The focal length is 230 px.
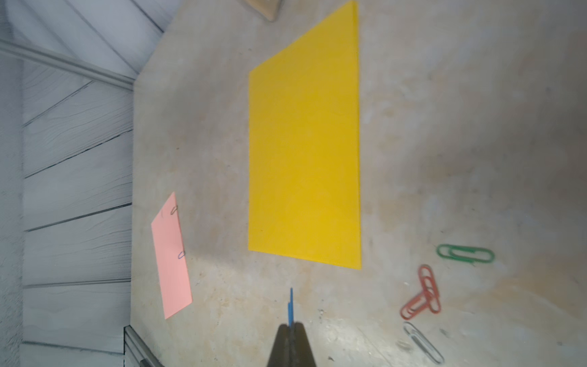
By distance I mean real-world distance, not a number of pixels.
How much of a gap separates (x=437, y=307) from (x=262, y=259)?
17.6 centimetres

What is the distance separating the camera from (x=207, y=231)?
35.2cm

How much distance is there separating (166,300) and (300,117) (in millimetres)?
444

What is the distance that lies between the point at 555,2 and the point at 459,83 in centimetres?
4.7

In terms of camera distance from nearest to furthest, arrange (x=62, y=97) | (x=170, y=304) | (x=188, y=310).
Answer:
(x=188, y=310), (x=170, y=304), (x=62, y=97)

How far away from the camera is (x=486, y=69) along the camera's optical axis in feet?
0.451

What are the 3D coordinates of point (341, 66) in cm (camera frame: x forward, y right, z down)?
(20.6, 4.2, -9.4)

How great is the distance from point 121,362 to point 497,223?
3.052ft

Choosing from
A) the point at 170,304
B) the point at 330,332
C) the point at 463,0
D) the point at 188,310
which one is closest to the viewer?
the point at 463,0

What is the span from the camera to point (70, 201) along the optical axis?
60.6 cm

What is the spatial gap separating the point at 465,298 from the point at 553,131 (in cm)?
9.5

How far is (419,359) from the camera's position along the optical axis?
14.7cm

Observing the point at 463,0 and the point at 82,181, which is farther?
the point at 82,181

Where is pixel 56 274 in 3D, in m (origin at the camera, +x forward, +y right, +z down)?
(0.571, -0.611, 0.220)

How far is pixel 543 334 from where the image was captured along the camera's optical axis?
112 millimetres

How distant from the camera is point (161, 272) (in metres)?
0.478

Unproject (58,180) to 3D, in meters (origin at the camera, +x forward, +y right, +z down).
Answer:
(0.595, -0.616, -0.007)

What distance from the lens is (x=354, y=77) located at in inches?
7.68

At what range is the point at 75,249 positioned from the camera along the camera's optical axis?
1.972 feet

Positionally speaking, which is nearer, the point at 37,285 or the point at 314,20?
the point at 314,20

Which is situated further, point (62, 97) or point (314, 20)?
point (62, 97)

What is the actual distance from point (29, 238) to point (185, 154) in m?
0.494

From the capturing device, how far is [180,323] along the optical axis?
40.3 centimetres
